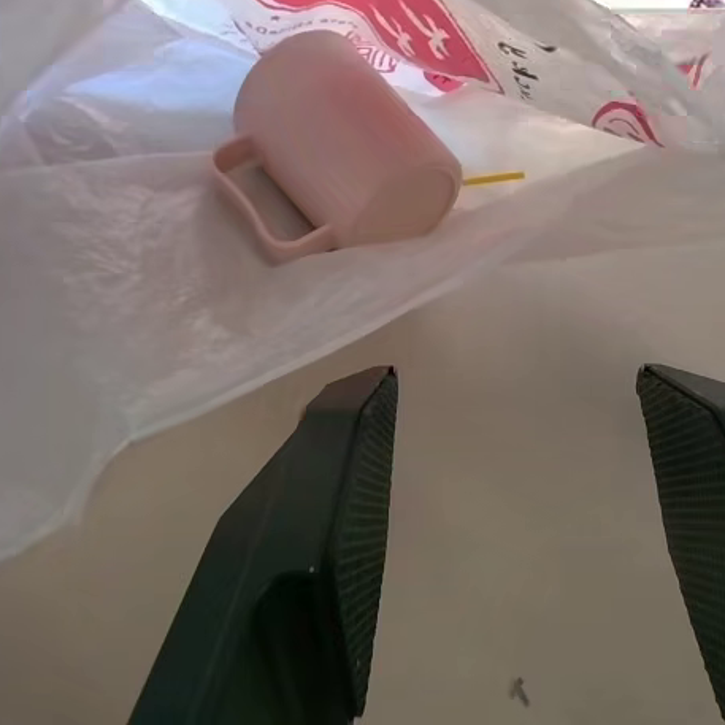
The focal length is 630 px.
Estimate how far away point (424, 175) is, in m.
0.232
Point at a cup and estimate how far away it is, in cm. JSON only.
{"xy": [368, 173], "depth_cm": 22.9}
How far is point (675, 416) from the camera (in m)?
0.086
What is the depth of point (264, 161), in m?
0.250
